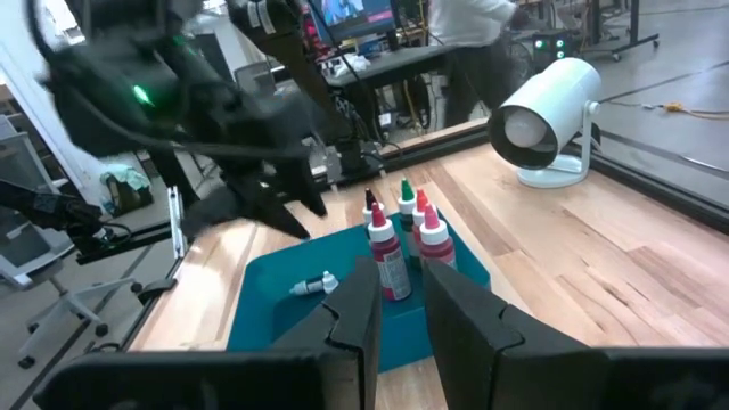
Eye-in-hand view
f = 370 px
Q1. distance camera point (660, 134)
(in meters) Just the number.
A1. 2.45

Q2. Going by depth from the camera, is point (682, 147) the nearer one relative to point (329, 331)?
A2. No.

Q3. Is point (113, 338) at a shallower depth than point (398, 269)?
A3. No.

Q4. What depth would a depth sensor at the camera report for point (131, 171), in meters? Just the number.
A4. 3.76

